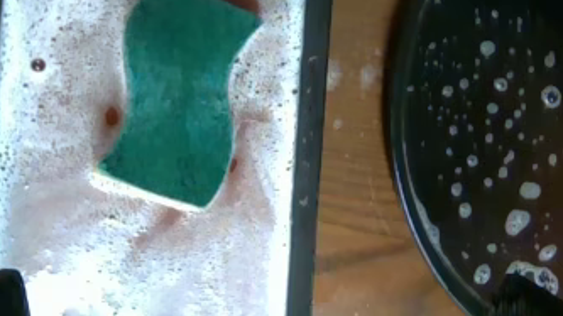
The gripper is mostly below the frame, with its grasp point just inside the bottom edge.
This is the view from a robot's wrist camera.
Relative to the end effector, the black tray at (560, 4) falls on the right.
In the gripper's forward direction, the gap from the tips to the green sponge measures 20.4 cm.
The fingertips would draw even with the black tray at (560, 4) after a forward move of 30.4 cm.
The forward offset of the small grey rectangular tray at (317, 141) from the gripper's fingertips along the gripper's pointing direction is 22.3 cm.
